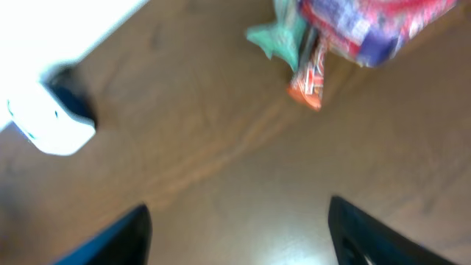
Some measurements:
> Would a 0.2 m advance of the TCP along its approach vector fall short of the teal wrapper? Yes or no?
Yes.
> In the tool frame, what's the up/down move from the current aim to the teal wrapper (m)?
Up 0.054 m.
> Left or right of the claw is the teal wrapper?
Right.
